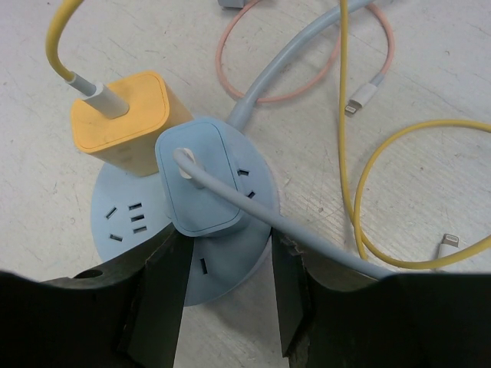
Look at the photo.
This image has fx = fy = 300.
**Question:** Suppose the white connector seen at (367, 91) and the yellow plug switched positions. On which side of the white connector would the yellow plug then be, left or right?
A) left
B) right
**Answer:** B) right

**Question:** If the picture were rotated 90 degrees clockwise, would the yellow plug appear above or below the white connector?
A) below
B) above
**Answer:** B) above

